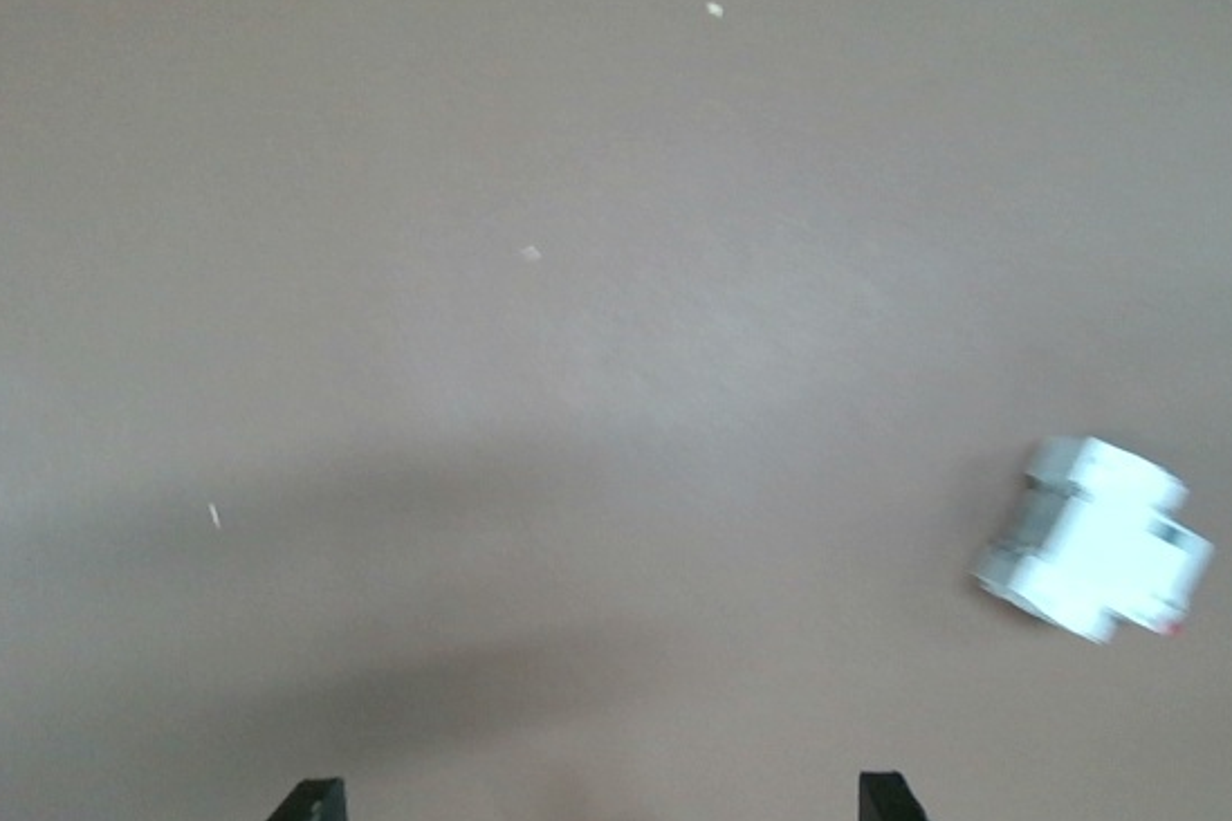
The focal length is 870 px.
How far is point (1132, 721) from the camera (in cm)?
40.3
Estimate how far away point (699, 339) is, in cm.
36.7
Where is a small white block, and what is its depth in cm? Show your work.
Position in the image: (1093, 541)
Edges: (1062, 627), (1145, 461)
Size in the image = sqrt((1145 - 1062)^2 + (627 - 461)^2) = 186 px
Physical size ≈ 7.7 cm
Distance = focal length * physical size / size in the image = 870 * 7.7 / 186 = 36.0 cm
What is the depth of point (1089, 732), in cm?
40.0
